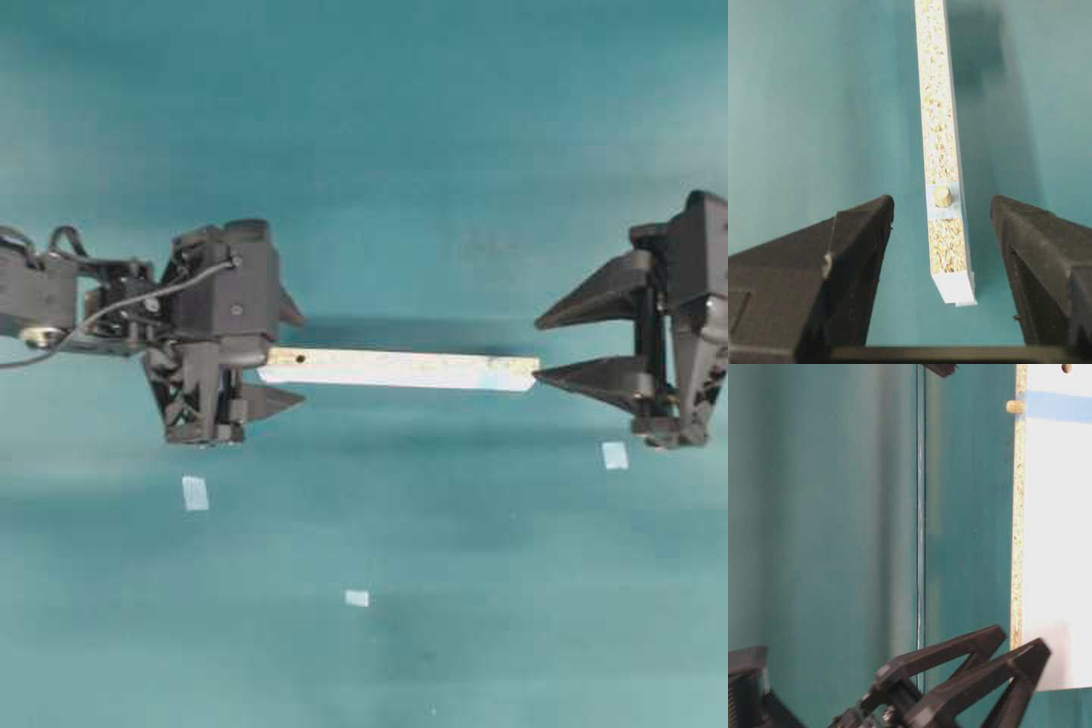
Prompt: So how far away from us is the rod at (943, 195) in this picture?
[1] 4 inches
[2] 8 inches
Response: 2

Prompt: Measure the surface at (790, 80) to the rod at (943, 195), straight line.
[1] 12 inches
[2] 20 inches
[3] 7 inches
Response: 3

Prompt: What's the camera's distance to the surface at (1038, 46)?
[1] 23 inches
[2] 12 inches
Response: 2

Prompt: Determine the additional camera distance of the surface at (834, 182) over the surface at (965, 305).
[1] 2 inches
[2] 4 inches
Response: 1

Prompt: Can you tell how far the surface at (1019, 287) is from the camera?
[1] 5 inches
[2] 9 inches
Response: 1

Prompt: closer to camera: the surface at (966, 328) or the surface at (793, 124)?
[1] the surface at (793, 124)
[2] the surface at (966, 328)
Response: 2

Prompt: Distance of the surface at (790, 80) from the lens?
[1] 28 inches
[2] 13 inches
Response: 2

